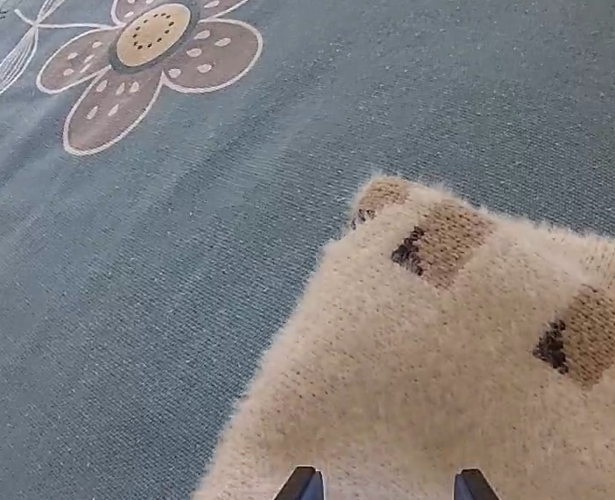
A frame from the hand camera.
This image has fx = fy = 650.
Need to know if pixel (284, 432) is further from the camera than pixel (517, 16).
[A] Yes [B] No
[B] No
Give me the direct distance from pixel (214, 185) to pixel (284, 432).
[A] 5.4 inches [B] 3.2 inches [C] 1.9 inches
[A] 5.4 inches
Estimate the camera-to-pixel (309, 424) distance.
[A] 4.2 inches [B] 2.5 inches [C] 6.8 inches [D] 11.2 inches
[C] 6.8 inches
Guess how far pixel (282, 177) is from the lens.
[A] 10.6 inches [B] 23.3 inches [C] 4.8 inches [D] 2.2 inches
[A] 10.6 inches
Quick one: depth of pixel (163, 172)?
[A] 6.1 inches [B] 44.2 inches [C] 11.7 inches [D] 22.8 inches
[C] 11.7 inches
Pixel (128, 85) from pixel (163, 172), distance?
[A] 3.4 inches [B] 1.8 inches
[A] 3.4 inches
